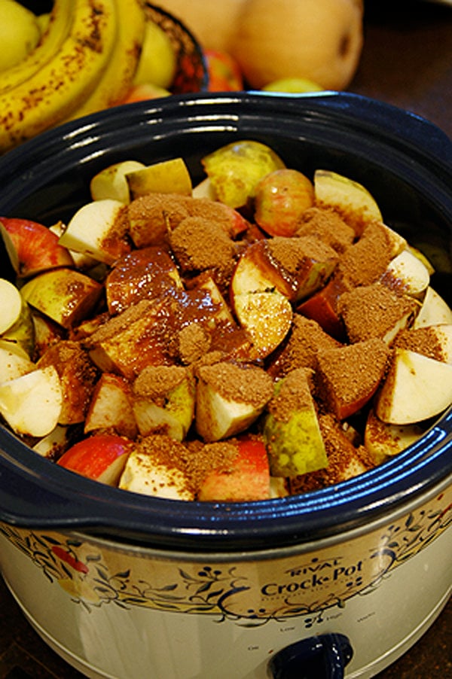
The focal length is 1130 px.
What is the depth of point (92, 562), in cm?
53.3
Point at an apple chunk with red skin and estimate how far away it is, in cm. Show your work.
Position in the image: (351, 375)
Edge pixels: (326, 405), (381, 339)
Size in the image = √((381 - 326)² + (405 - 339)²) = 86 px
True size ≈ 4.5 cm
Depth = focal length · true size / size in the image = 1130 · 4.5 / 86 = 59.1 cm
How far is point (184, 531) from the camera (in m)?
0.50
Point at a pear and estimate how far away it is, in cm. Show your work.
Position in the image: (294, 428)
Edge pixels: (291, 371), (295, 476)
Size in the image = √((295 - 291)² + (476 - 371)²) = 105 px
True size ≈ 5.3 cm
Depth = focal length · true size / size in the image = 1130 · 5.3 / 105 = 57.0 cm
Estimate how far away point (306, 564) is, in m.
0.52
